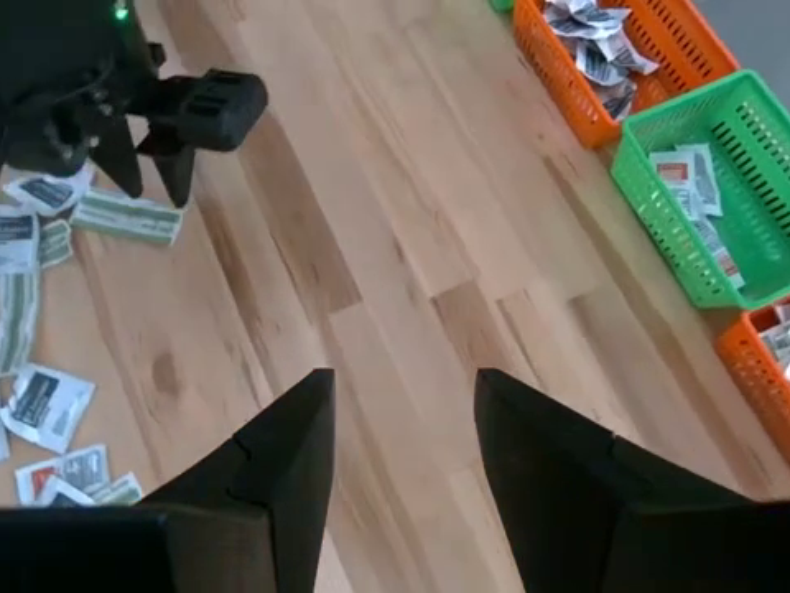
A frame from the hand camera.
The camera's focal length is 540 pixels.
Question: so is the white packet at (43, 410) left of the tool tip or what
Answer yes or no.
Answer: yes

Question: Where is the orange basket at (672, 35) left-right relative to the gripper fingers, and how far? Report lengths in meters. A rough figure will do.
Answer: right 0.23 m

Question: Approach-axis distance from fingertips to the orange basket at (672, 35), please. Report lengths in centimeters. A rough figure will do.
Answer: 37 cm

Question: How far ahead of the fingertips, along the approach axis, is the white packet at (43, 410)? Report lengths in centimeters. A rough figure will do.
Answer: 22 cm

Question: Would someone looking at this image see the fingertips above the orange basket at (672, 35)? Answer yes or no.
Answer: no

